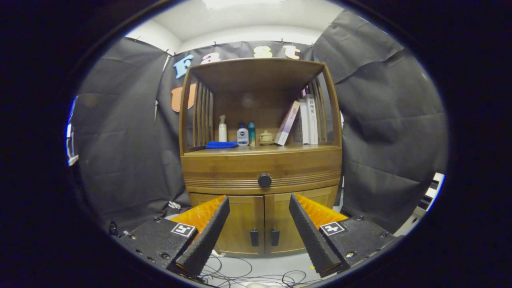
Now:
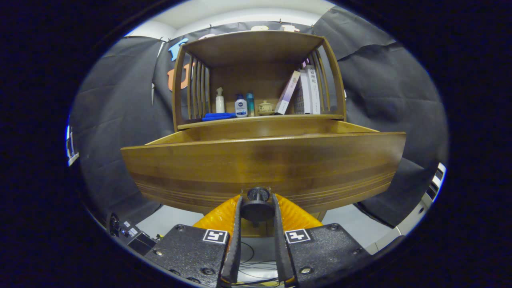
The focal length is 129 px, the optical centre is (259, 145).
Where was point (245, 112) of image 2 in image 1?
[246, 141]
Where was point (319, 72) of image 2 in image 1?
[318, 100]
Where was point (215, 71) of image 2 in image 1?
[218, 97]
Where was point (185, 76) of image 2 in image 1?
[191, 99]
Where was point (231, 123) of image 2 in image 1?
[233, 156]
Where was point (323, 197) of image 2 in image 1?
hidden
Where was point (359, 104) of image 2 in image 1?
[356, 128]
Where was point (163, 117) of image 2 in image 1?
[166, 137]
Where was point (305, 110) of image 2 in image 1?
[304, 141]
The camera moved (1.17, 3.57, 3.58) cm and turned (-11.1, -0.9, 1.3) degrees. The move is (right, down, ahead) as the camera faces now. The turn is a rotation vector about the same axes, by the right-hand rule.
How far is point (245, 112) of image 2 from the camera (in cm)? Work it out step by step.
Same point in image 1: (246, 141)
Lens distortion: too large to triangulate
Depth by eye ≈ 65.3 cm
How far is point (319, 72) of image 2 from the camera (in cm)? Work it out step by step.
Same point in image 1: (318, 100)
Lens distortion: too large to triangulate
Depth by eye ≈ 42.6 cm
